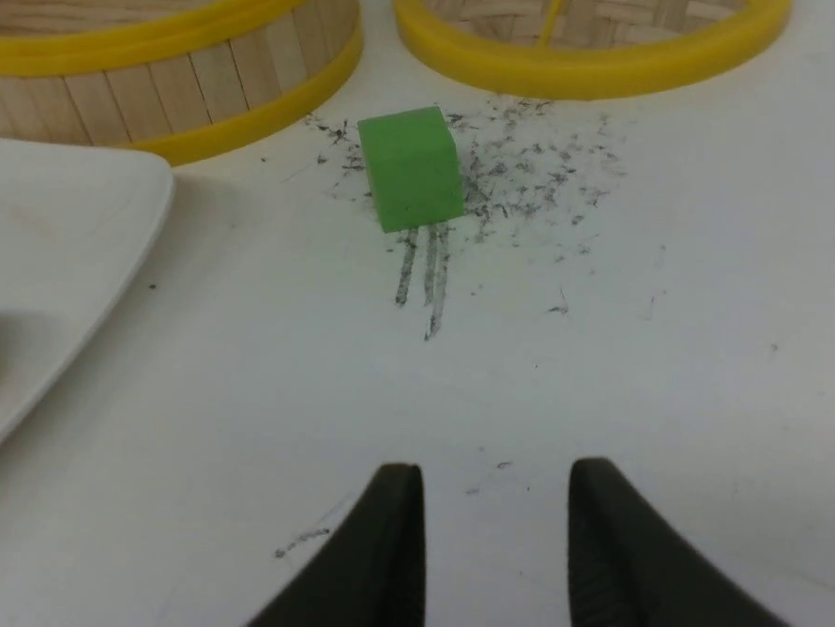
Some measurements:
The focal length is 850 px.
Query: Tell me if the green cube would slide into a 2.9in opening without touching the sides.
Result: yes
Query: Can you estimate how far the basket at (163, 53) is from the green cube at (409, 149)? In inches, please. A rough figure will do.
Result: 5in
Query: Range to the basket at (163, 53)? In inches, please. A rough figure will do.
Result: 14in
